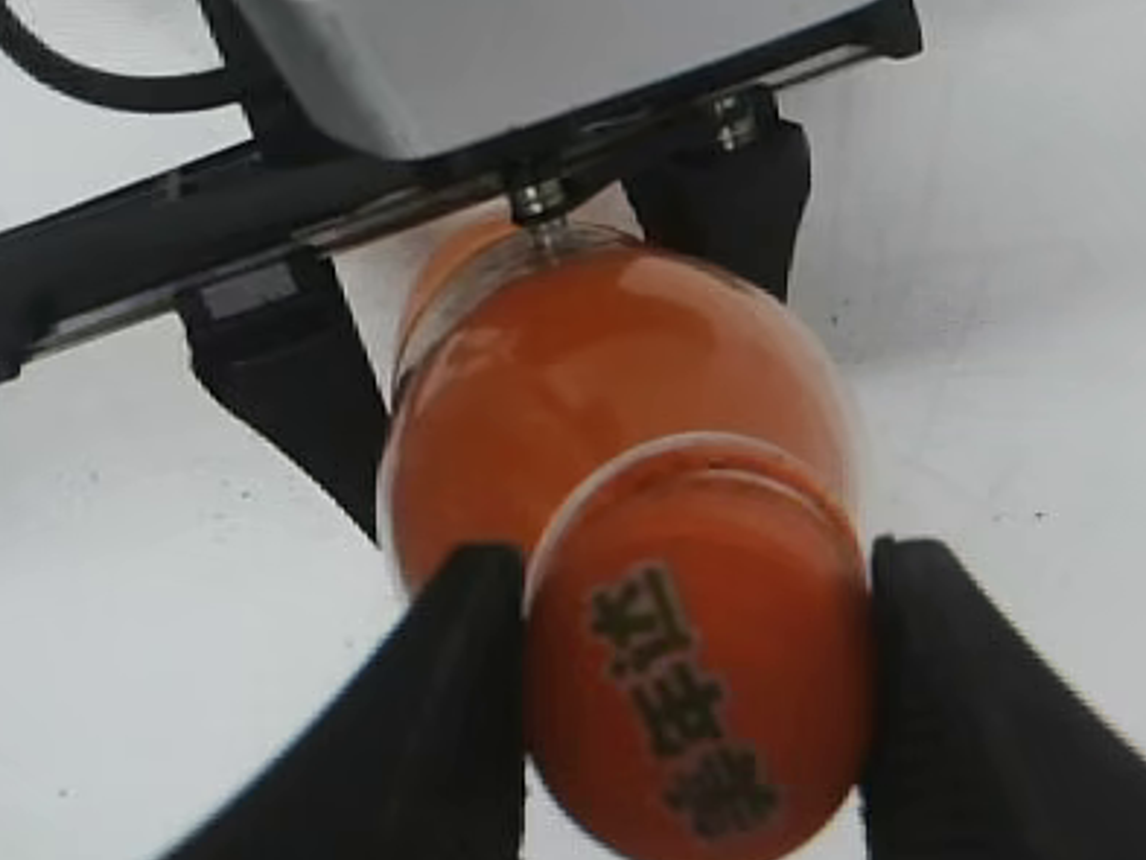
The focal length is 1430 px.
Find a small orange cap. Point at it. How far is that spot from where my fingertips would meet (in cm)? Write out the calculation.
Where the fingertips would meet: pixel (701, 658), depth: about 12.1 cm
Small orange cap: pixel (698, 616), depth: about 10.4 cm
Forward = object depth - fingertip depth = 10.4 - 12.1 = -1.7 cm
Right of the fingertips: about 0.0 cm
Down from the fingertips: about -0.7 cm
Distance = sqrt(forward^2 + right^2 + down^2) = sqrt((-1.7)^2 + 0.0^2 + (-0.7)^2) = 1.8 cm
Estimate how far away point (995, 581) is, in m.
0.37
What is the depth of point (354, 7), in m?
0.14
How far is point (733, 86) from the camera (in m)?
0.23
